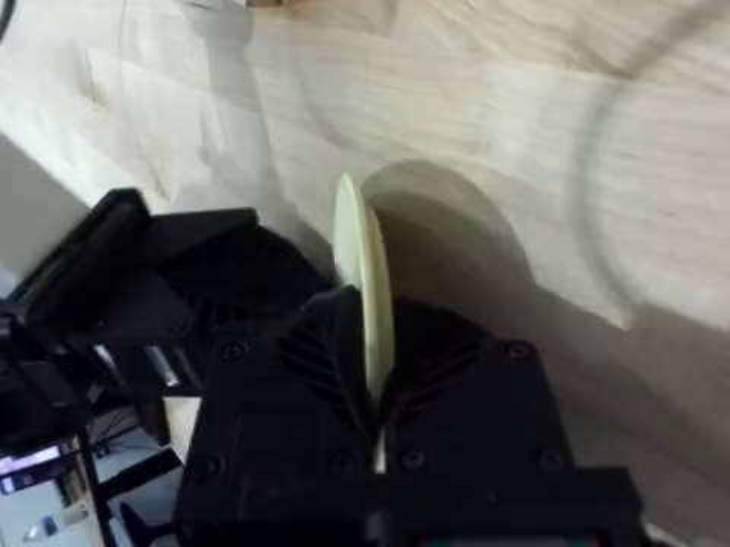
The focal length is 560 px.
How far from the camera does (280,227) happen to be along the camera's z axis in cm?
29.3

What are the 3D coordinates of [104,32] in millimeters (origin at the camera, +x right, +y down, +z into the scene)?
(-193, -179, 412)

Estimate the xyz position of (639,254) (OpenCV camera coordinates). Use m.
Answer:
(0.074, -0.005, 0.149)

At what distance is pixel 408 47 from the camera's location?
0.191 meters

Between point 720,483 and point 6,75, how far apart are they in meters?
0.871

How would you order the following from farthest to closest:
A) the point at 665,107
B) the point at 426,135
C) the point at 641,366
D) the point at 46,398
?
the point at 46,398, the point at 426,135, the point at 641,366, the point at 665,107

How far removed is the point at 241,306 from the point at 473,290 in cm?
9.5

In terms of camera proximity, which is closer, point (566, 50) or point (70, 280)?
point (566, 50)

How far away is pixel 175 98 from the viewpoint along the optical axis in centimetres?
34.9

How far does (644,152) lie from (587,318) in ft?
0.170

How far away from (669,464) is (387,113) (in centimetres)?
14.8

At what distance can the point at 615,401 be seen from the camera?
16.8 cm

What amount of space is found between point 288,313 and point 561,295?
10.9 cm

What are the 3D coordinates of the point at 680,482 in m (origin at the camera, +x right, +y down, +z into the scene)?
(0.090, 0.060, 0.159)

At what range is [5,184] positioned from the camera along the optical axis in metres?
0.240

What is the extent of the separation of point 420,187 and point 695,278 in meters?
0.097

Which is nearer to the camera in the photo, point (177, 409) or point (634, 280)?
point (634, 280)

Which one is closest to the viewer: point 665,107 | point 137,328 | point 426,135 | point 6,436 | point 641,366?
point 665,107

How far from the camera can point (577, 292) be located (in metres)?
0.167

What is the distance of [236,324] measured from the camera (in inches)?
8.77

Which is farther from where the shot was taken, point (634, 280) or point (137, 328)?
point (137, 328)

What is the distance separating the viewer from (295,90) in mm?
249

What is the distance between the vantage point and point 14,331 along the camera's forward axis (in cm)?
21.5
